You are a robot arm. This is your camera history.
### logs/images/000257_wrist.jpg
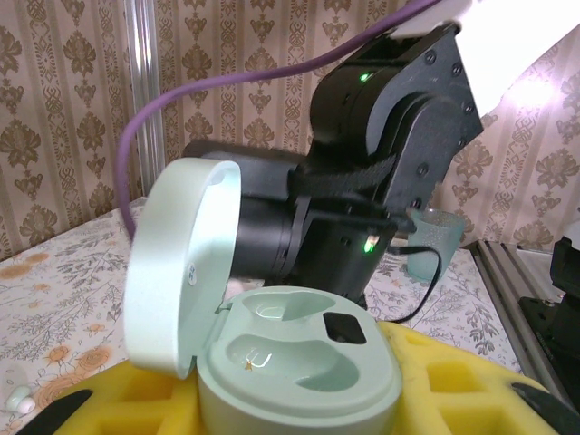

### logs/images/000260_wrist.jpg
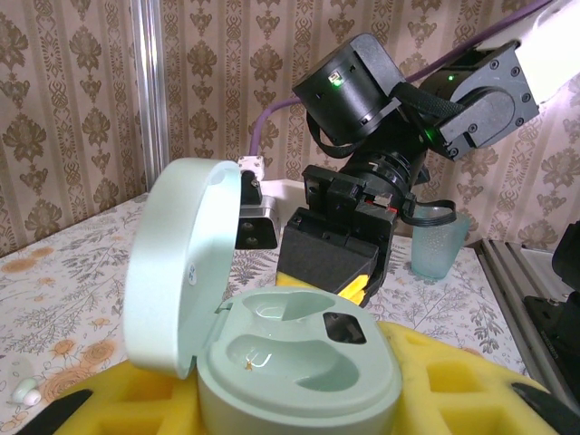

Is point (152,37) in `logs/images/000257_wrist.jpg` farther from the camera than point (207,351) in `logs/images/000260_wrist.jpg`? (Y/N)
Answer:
Y
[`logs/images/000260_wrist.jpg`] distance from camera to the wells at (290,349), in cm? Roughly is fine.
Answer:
roughly 7 cm
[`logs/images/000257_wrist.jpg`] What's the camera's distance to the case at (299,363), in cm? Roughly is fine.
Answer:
roughly 7 cm
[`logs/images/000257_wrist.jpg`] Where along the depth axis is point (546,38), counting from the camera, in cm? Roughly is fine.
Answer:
roughly 19 cm
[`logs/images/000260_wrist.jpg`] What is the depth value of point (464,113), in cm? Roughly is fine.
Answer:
roughly 25 cm
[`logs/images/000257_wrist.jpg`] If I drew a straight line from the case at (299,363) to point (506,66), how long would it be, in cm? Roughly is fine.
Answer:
roughly 20 cm
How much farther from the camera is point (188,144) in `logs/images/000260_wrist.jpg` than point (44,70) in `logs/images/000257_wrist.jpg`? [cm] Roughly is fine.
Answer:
25 cm
